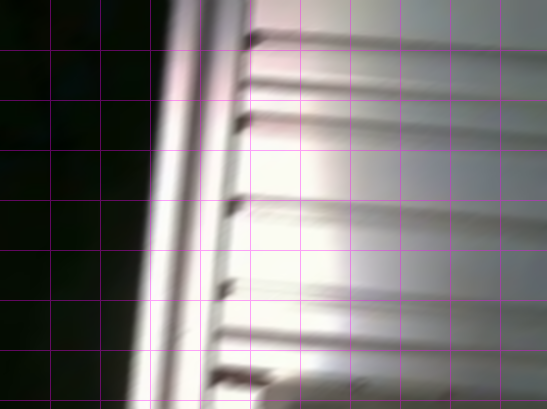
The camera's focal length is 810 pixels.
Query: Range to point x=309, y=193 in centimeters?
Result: 37.6 cm from the camera.
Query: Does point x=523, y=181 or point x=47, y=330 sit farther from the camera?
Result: Probably point x=47, y=330.
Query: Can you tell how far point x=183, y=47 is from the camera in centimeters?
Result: The camera is 39.5 cm from point x=183, y=47.
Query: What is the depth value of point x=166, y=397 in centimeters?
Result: Its depth is about 37.0 cm.
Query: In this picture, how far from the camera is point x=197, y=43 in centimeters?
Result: Roughly 39.4 cm.
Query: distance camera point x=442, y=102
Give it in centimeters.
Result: Depth: 37.6 cm.
